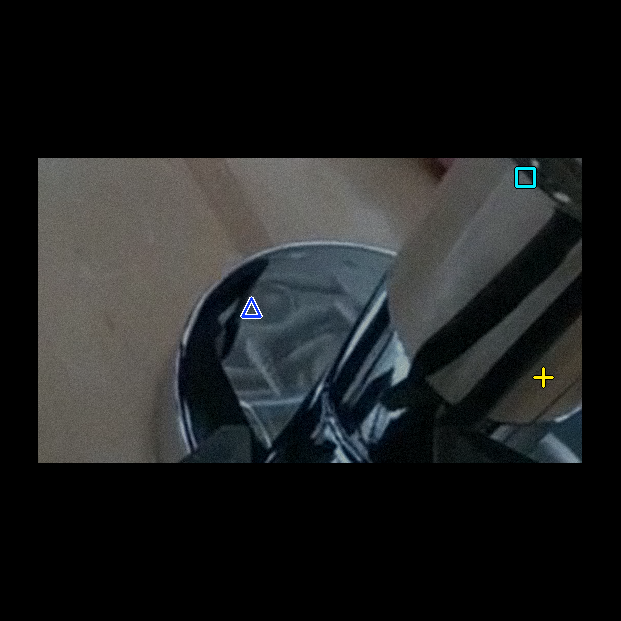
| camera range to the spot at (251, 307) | 148 millimeters |
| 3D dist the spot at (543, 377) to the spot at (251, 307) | 71 millimeters |
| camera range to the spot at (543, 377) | 96 millimeters |
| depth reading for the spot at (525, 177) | 84 millimeters |
